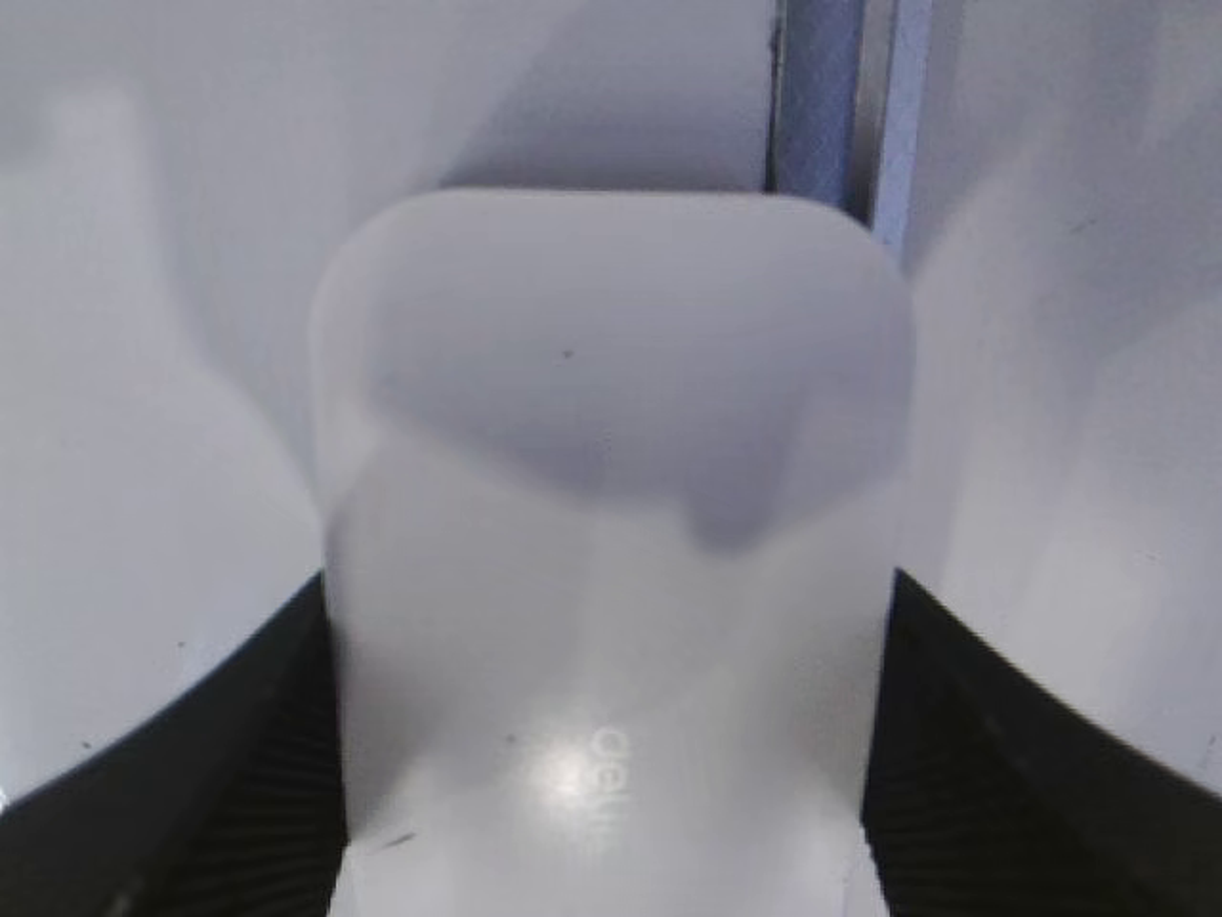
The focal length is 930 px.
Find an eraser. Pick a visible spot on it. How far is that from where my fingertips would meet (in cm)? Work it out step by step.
Where the fingertips would meet: pixel (606, 620), depth ≈ 12.1 cm
Eraser: pixel (611, 423), depth ≈ 10.2 cm
Forward = object depth - fingertip depth = 10.2 - 12.1 = -1.9 cm
Right of the fingertips ≈ 0.1 cm
Down from the fingertips ≈ -2.5 cm
Straight-line distance = √(forward² + right² + down²) = √((-1.9)² + 0.1² + (-2.5)²) = 3.1 cm
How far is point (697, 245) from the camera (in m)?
0.099
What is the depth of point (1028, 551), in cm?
16.2
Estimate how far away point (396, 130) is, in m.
0.114
